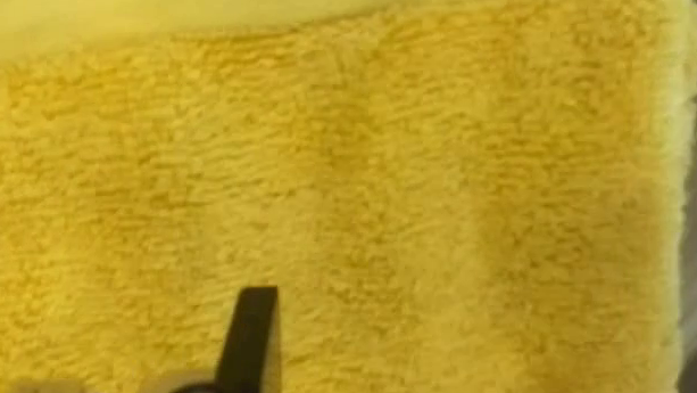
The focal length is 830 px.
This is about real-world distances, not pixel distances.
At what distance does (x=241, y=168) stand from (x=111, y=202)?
1.17 inches

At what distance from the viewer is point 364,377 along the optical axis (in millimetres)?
194

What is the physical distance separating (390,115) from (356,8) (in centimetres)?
2.3

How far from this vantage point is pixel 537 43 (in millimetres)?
176

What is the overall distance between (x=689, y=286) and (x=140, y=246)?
0.132 m

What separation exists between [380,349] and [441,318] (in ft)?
0.052

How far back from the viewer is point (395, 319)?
0.191 meters

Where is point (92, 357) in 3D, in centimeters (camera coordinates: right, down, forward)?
(-5.9, 3.7, 19.3)

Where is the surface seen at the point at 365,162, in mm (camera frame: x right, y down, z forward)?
(4, -7, 181)

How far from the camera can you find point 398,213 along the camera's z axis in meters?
0.184

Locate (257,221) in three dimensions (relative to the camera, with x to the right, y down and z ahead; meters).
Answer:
(-0.020, 0.006, 0.185)

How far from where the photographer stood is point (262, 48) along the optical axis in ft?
0.574

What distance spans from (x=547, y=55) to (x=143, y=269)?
0.329 feet

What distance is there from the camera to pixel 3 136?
180mm

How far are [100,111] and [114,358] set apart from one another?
0.058 metres

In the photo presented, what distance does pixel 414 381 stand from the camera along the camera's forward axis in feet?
0.638

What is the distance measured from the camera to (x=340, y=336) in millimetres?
192

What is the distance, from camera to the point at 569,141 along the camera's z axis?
18.0cm
